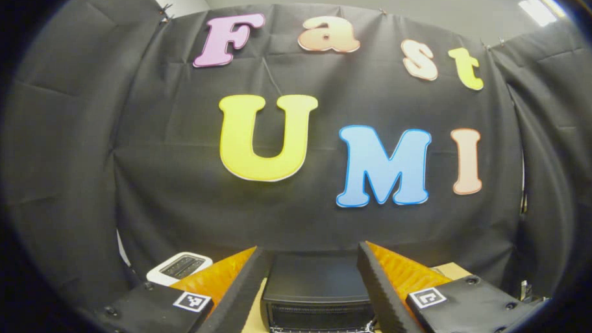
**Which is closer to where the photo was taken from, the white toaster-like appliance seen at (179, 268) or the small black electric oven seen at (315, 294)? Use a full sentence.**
The nearer to the camera, of the white toaster-like appliance seen at (179, 268) and the small black electric oven seen at (315, 294), is the small black electric oven.

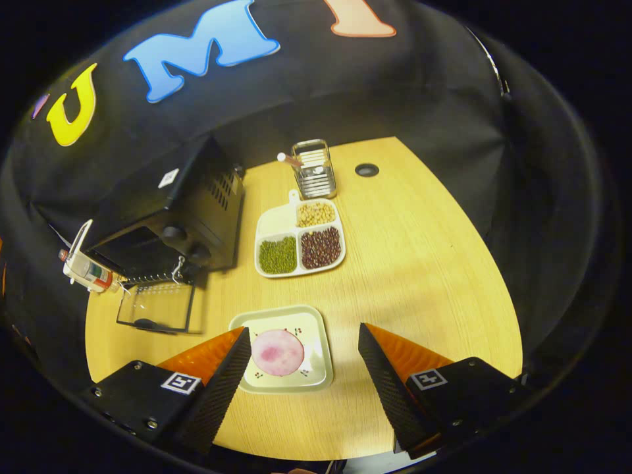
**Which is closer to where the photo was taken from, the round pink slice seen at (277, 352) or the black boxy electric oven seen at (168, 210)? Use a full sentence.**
The nearer to the camera, of the round pink slice seen at (277, 352) and the black boxy electric oven seen at (168, 210), is the black boxy electric oven.

